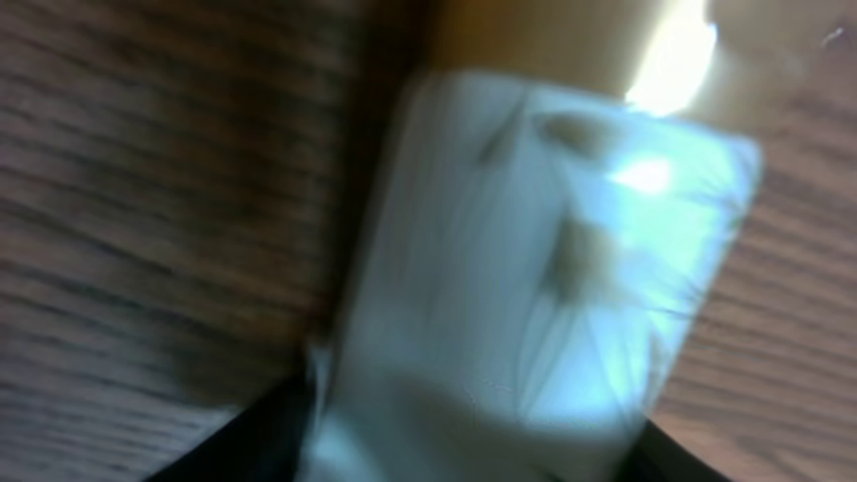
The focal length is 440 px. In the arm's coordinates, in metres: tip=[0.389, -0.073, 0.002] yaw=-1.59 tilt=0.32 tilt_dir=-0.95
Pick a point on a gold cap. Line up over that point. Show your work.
Gold cap: pixel (700, 60)
Spot straight below the gripper: (425, 396)
Offset right in the picture ≈ 0.066 m
Offset up in the picture ≈ 0.072 m
Picture right, in the arm's axes = (cos(yaw), sin(yaw)) = (cos(-1.59), sin(-1.59)) = (-0.019, -1.000)
Picture up, in the arm's axes = (-sin(yaw), cos(yaw)) = (1.000, -0.019)
Move = offset right × picture right + offset up × picture up = 0.066 × (-0.019, -1.000) + 0.072 × (1.000, -0.019) = (0.071, -0.067) m
New position = tip + move = (0.389, -0.073) + (0.071, -0.067) = (0.460, -0.140) m
Length of the move = √(0.071² + (-0.067)²) = 0.098 m
Lined up before moving (within 0.02 m)? 0.098 ≥ 0.02, so no
